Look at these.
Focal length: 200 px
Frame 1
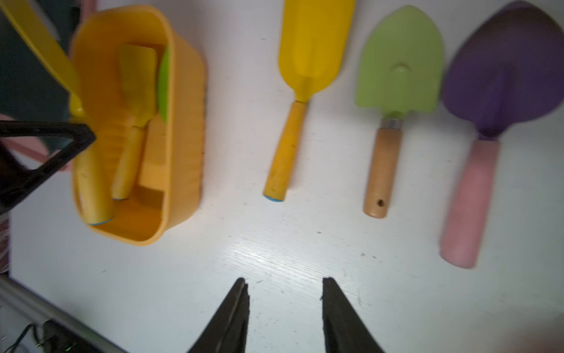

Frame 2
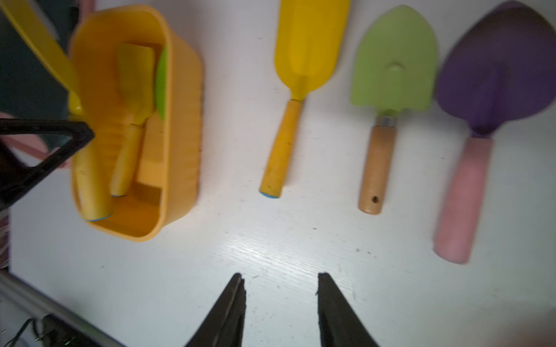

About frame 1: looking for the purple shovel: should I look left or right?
Right.
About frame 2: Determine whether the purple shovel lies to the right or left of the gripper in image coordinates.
Right.
